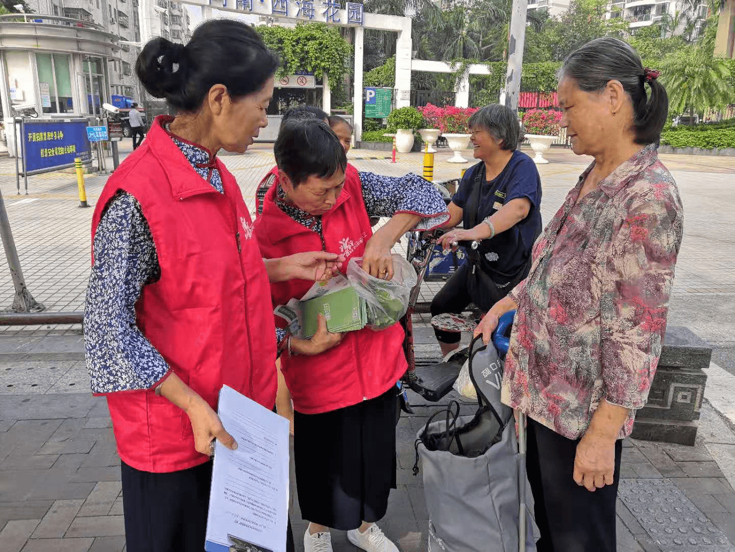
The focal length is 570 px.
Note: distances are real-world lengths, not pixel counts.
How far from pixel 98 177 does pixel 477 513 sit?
46.4 feet

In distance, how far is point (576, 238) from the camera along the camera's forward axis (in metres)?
1.63

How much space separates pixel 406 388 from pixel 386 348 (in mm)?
1615

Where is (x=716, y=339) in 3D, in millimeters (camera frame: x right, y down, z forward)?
(2872, 522, 4723)

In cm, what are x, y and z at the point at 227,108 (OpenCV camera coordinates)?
(-34, -41, 142)

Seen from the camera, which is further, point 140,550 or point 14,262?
point 14,262

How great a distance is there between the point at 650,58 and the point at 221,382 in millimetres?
35474

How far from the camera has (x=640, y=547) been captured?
2443mm

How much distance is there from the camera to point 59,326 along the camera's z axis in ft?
16.5

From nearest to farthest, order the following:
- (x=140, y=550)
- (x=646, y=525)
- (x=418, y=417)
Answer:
(x=140, y=550) → (x=646, y=525) → (x=418, y=417)

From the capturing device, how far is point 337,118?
3615 mm

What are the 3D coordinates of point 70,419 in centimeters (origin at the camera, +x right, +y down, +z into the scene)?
(-182, 88, 352)

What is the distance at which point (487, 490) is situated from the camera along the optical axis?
185 cm

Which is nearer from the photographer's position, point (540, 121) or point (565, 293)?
point (565, 293)

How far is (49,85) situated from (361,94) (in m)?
10.0

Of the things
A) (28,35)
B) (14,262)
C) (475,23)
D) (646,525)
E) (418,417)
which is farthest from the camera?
(475,23)

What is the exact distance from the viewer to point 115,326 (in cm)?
129

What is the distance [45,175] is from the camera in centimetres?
1434

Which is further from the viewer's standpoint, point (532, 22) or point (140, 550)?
point (532, 22)

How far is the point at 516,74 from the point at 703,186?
8.40m

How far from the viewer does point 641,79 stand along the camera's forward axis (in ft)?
5.16

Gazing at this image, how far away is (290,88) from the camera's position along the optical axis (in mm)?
22578

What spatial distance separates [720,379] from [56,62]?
18222 mm
